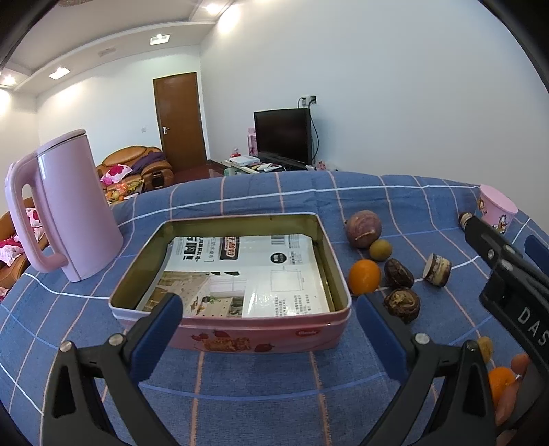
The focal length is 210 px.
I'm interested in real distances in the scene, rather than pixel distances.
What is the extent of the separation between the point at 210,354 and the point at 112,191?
210.0 cm

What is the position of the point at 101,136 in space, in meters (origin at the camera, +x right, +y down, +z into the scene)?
(-3.063, -1.801, 2.621)

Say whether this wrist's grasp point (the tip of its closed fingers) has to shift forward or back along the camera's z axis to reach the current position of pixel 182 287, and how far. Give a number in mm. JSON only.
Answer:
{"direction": "forward", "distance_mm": 85}

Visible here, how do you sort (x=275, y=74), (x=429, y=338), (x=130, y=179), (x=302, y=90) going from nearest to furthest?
1. (x=429, y=338)
2. (x=302, y=90)
3. (x=275, y=74)
4. (x=130, y=179)

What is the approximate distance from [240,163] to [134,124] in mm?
2749

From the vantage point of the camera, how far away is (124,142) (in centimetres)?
294.2

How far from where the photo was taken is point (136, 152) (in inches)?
114.12

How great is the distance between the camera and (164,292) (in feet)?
0.678

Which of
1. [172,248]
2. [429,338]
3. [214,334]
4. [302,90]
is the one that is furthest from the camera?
[302,90]

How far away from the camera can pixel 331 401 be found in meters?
0.108

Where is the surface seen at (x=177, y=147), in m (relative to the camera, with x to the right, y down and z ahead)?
(-1.785, -1.728, 3.604)

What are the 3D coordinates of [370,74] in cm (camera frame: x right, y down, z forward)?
(61.9, -97.5, 88.6)

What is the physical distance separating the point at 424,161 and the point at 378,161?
31.6cm

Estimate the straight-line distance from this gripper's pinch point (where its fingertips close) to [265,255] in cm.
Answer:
12.6

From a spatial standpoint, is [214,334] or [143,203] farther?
[143,203]

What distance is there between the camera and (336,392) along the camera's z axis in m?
0.113

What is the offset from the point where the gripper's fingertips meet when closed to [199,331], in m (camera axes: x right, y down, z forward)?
(-0.049, 0.034, 0.003)

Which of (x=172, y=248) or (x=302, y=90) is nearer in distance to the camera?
(x=172, y=248)

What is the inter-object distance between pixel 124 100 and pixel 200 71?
1.594 m

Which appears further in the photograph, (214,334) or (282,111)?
(282,111)

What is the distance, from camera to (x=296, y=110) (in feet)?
4.485

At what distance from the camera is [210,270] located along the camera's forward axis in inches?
9.40

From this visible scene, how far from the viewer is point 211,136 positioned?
3573 mm

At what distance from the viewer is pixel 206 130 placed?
12.166 ft

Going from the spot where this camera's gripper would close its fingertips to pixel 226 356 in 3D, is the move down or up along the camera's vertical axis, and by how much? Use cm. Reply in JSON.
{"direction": "down", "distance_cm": 6.4}

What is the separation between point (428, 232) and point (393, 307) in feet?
0.668

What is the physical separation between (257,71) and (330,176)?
2.227 meters
